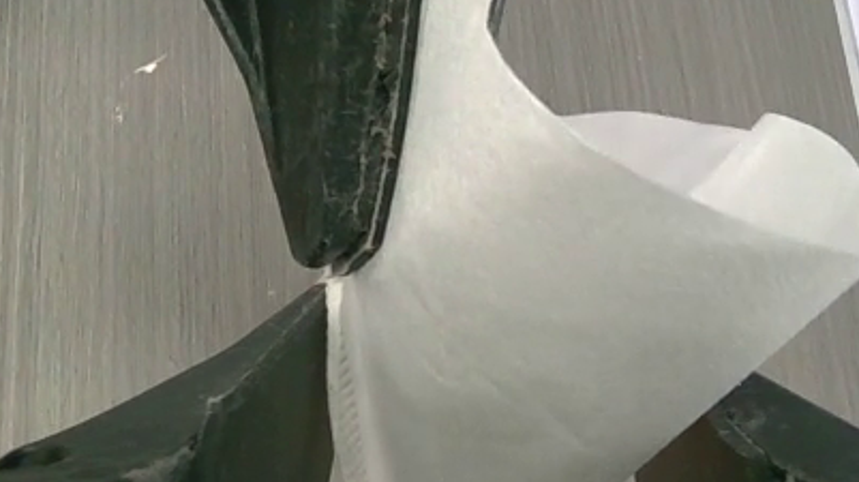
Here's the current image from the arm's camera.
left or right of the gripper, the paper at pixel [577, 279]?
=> Right for the paper at pixel [577, 279].
